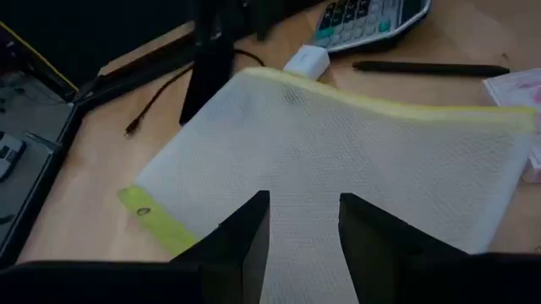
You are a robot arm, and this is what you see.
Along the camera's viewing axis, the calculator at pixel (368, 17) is thirteen inches out.
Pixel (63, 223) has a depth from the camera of fifteen inches.
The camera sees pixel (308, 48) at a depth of fourteen inches.
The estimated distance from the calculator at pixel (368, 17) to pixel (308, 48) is three inches.
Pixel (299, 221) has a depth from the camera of ten inches.
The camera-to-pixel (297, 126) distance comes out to twelve inches.
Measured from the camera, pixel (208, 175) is thirteen inches away.
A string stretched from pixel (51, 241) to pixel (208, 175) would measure ten inches.
